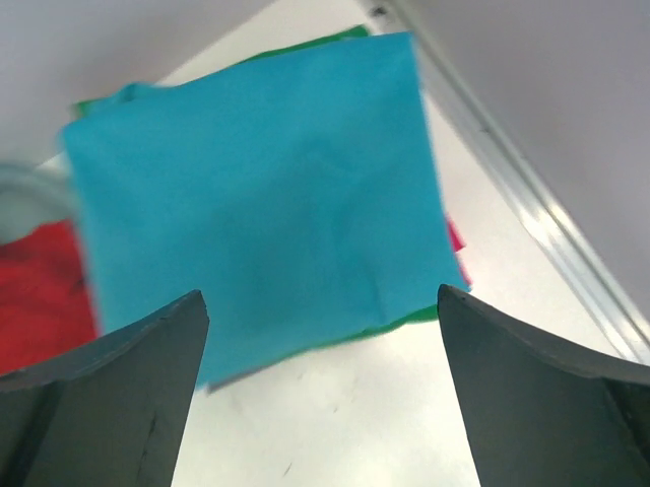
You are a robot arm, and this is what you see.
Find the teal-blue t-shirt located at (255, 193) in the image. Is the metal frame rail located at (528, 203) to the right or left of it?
right

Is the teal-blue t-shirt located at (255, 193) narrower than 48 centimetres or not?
yes

